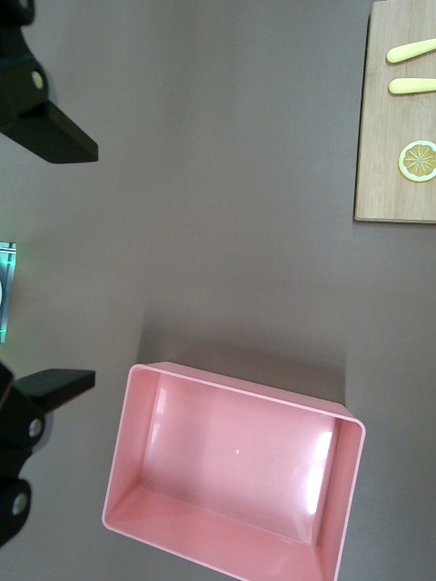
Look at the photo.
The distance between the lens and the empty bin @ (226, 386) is 47.8 cm.
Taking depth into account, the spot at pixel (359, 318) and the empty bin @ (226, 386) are 22.6 cm apart.
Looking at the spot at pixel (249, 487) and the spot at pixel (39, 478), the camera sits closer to the spot at pixel (249, 487).
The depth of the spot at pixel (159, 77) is 62.0 cm.
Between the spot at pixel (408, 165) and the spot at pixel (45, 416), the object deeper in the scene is the spot at pixel (408, 165).
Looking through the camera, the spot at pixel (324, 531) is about 49.7 cm away.
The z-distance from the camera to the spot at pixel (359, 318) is 52.7 cm.
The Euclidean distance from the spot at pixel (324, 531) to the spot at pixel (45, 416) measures 53.3 cm.
